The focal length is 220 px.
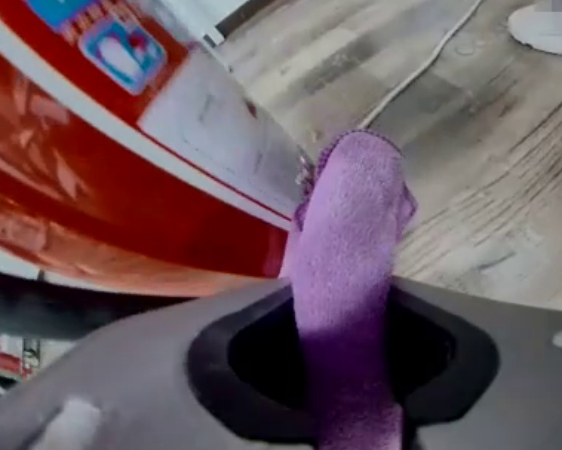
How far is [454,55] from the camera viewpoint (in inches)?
7.81

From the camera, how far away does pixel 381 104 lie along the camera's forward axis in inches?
9.98

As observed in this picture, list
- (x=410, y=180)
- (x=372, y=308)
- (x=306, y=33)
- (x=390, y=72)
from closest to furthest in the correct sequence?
(x=372, y=308)
(x=410, y=180)
(x=390, y=72)
(x=306, y=33)

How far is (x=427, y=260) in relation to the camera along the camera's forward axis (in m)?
0.18

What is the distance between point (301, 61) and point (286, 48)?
0.410ft

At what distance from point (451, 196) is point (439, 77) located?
18.0cm

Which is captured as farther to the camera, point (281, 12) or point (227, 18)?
point (227, 18)

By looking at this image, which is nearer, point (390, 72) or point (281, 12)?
point (390, 72)

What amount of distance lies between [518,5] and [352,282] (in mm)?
538

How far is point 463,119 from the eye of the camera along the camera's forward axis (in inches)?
7.14

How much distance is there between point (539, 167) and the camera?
124 mm

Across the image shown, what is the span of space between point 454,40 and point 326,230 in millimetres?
389

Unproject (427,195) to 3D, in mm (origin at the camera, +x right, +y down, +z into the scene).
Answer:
(147, -24, 195)

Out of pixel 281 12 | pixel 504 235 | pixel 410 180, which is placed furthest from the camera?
pixel 281 12

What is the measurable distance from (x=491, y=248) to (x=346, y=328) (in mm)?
174

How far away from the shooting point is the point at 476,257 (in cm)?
15.5

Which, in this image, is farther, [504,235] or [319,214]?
[504,235]

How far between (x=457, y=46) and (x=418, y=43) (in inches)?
2.64

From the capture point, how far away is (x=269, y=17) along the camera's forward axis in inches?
26.47

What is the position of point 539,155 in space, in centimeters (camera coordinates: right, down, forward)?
(25.2, -5.3, 12.4)

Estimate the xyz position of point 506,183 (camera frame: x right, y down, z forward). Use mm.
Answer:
(212, -27, 145)

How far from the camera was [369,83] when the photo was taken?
0.28 meters

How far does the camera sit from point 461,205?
171 millimetres
